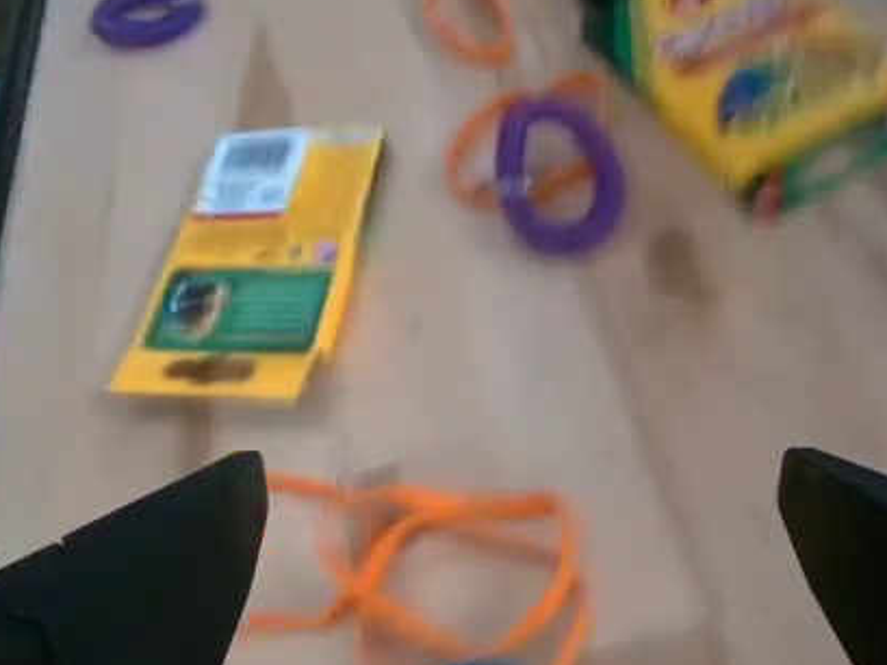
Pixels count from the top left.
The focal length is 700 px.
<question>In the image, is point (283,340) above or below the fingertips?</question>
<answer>Above.</answer>
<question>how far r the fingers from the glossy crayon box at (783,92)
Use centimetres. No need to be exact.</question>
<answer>Approx. 18 cm.</answer>
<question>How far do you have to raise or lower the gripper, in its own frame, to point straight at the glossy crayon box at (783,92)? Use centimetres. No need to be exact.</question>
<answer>6 cm up.</answer>
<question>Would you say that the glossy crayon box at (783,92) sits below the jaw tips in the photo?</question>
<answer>No.</answer>
